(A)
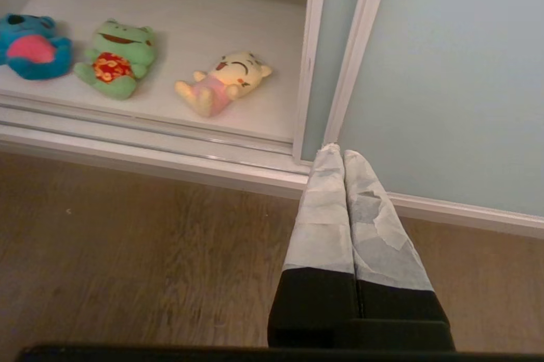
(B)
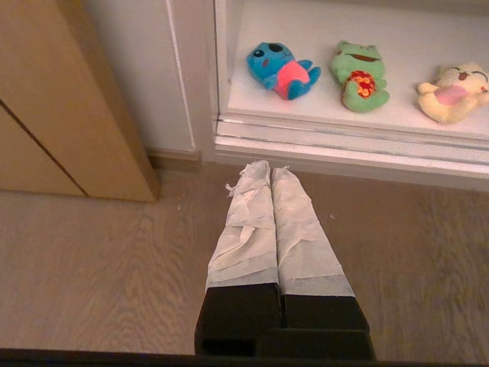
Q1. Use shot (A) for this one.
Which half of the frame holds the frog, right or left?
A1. Left.

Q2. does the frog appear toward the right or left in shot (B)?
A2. Right.

